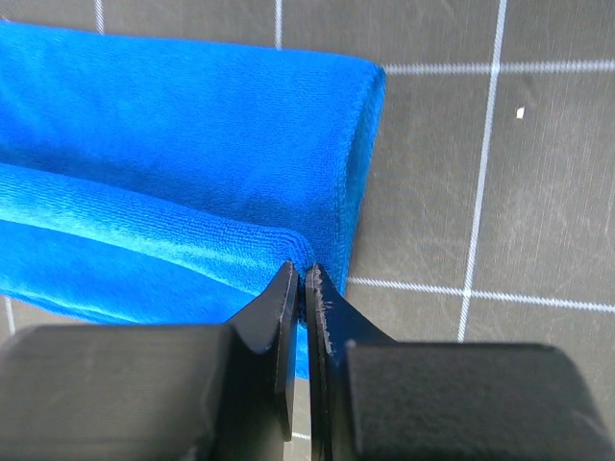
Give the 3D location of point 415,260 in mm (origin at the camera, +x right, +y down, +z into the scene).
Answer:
(56, 16, 197)

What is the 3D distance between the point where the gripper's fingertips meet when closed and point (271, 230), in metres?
0.022

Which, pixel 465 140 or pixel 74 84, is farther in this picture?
pixel 74 84

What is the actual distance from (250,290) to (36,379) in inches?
5.49

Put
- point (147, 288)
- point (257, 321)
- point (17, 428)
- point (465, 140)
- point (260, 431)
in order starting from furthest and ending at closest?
point (147, 288)
point (465, 140)
point (257, 321)
point (260, 431)
point (17, 428)

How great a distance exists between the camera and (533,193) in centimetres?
17.7

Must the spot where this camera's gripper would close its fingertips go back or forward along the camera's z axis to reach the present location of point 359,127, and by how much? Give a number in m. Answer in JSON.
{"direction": "forward", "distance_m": 0.027}

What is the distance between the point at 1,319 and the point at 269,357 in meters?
0.325

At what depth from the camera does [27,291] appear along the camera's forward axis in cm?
25.3

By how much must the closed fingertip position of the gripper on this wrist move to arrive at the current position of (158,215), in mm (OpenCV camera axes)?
(-62, -24, 11)

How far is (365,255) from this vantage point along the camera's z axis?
0.204 meters

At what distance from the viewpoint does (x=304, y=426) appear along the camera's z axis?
23.6 centimetres

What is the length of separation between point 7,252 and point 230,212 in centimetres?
17.5

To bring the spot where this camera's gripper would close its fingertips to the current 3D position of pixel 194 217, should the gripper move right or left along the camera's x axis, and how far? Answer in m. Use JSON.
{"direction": "left", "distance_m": 0.046}

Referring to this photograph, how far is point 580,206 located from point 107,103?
252mm

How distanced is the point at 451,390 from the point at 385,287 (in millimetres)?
177

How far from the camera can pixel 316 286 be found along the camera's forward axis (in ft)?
0.387

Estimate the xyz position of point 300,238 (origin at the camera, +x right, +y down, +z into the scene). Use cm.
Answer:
(-0.3, 0.3, 14.9)

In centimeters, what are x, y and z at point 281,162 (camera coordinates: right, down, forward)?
(-1.4, -3.3, 18.6)

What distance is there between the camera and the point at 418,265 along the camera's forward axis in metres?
0.197

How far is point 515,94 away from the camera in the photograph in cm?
17.1

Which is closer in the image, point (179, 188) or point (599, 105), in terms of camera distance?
point (599, 105)

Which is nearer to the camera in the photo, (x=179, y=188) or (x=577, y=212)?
(x=577, y=212)

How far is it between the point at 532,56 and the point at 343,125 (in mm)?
89

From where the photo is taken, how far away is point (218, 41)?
20.1 centimetres

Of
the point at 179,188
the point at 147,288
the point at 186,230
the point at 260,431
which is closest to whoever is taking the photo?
the point at 260,431

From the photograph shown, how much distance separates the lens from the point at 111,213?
16.2cm
